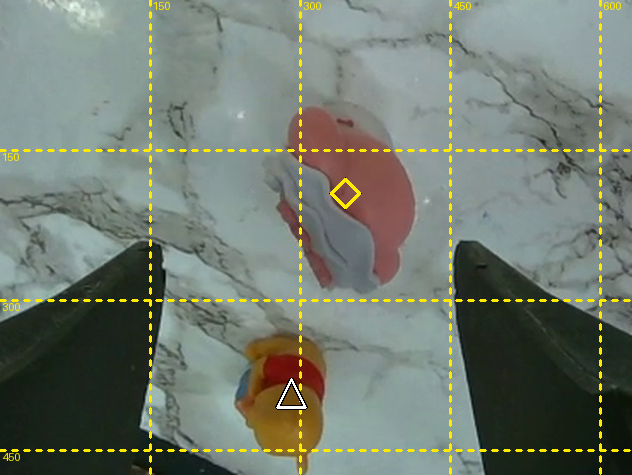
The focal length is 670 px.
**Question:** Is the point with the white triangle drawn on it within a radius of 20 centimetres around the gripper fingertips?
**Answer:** yep

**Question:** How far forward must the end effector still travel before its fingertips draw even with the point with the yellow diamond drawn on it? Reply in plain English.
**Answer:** 3.1 centimetres more.

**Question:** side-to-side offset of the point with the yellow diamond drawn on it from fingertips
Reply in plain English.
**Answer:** Roughly 0.9 centimetres right.

